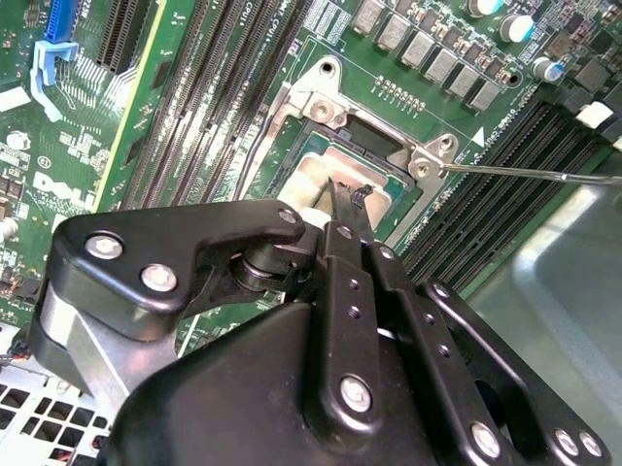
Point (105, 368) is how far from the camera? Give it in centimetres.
approximately 6.3 centimetres
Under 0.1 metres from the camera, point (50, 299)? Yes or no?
yes
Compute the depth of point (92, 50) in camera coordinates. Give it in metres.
approximately 0.135 metres
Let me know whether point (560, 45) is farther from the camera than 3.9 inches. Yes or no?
yes
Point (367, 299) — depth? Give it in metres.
approximately 0.091 metres
